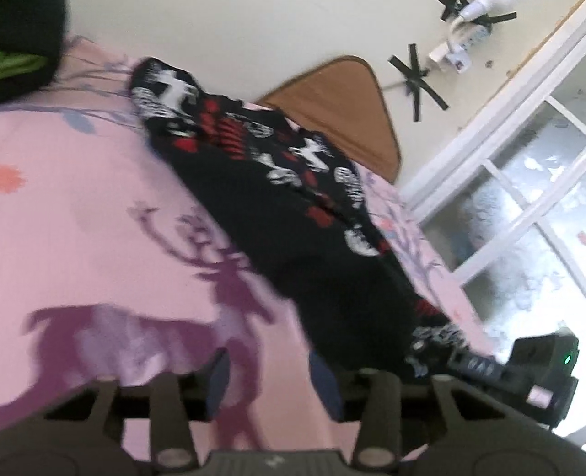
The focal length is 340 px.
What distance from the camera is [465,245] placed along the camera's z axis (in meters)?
0.81

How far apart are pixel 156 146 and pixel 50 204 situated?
0.12 metres

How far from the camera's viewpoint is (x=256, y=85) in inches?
22.13

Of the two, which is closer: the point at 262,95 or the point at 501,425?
the point at 501,425

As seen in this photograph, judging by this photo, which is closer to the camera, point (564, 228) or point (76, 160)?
point (76, 160)

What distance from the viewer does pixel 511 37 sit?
60.1 cm

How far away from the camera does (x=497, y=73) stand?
685 mm

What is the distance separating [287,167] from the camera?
0.38m

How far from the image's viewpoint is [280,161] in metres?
0.38

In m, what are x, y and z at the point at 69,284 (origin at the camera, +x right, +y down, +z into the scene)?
(-0.122, 0.022, 0.156)

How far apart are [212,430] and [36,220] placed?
6.41 inches

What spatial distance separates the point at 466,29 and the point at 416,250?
46.6 centimetres

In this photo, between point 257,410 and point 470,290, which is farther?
point 470,290

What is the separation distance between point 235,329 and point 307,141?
0.35 metres

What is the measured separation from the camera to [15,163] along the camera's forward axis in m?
0.18

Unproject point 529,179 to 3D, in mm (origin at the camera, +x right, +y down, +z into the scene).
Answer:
(604, -168, 705)

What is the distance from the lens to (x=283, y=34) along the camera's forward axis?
0.50 metres
